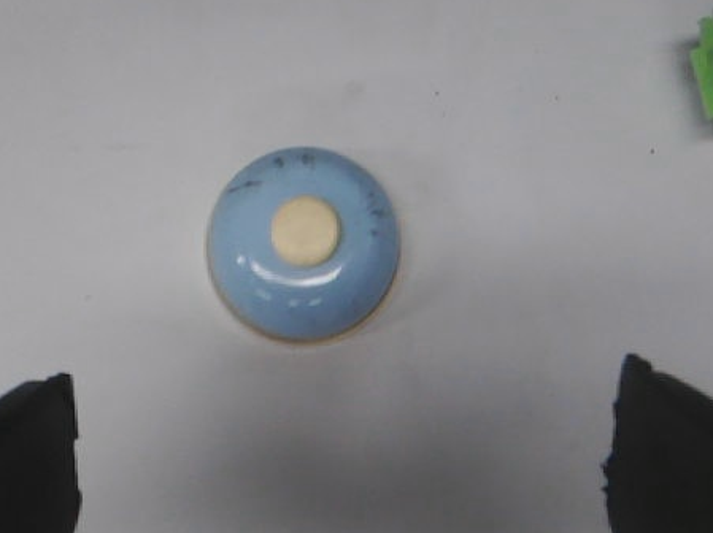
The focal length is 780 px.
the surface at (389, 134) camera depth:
26.9 centimetres
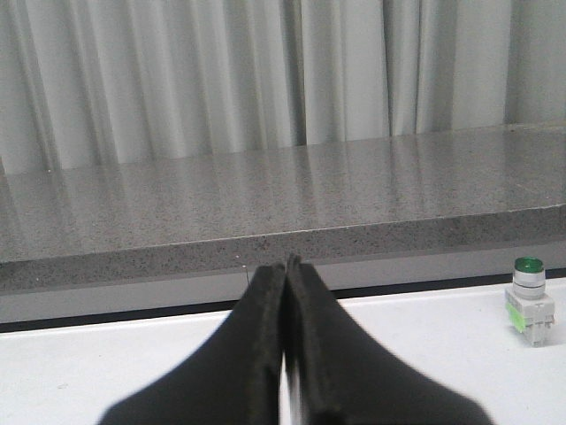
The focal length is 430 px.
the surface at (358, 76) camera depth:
104.6 centimetres
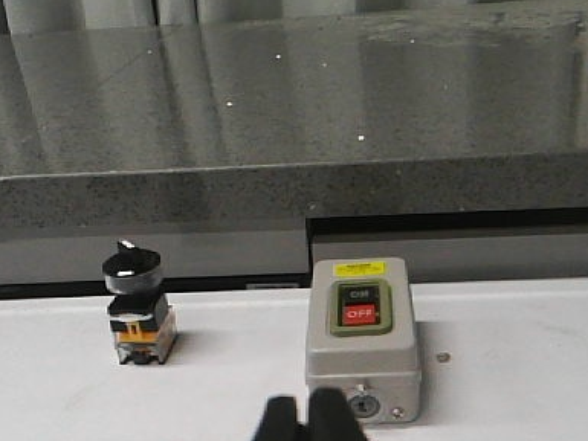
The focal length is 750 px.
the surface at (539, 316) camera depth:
47.1 centimetres
